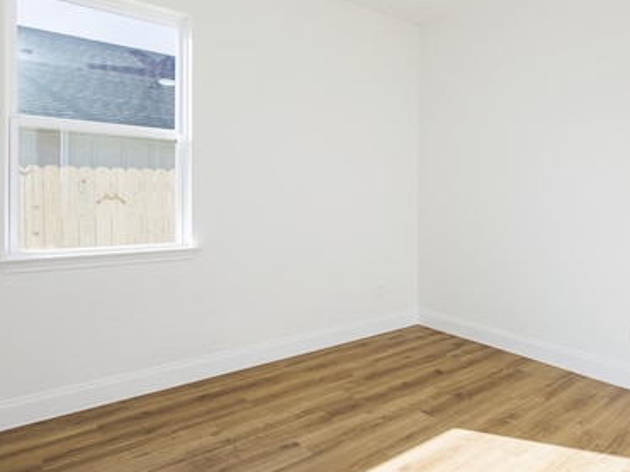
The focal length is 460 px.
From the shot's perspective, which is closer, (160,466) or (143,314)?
(160,466)

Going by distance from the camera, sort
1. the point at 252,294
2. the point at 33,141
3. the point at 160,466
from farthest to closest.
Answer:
the point at 252,294 → the point at 33,141 → the point at 160,466

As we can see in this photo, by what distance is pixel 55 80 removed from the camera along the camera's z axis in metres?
2.69

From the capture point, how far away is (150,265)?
2.96 m

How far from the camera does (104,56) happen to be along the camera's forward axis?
2824 mm

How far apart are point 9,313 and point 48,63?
1.32m

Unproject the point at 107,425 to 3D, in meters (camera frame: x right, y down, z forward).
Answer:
(-1.03, 0.95, 2.63)

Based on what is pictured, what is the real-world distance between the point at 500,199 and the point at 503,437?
5.92 ft

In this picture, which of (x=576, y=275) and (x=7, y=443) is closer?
(x=7, y=443)

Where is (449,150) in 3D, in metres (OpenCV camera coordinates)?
(1.17, -0.74, 3.82)

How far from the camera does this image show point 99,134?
282 cm

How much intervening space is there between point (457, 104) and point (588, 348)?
212 cm

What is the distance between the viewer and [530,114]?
3.15 meters

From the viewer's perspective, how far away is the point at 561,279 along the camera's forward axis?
3038 millimetres

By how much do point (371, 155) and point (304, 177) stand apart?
2.26 feet

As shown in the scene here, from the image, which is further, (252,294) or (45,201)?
(252,294)

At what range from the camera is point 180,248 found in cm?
304

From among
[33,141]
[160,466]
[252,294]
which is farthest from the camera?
[252,294]

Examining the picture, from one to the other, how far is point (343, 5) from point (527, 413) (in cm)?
315

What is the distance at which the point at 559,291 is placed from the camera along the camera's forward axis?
305cm

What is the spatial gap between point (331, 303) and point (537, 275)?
157 cm

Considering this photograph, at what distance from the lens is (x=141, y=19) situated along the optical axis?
9.60 ft

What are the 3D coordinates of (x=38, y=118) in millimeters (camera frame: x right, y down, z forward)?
(-1430, -636, 2635)
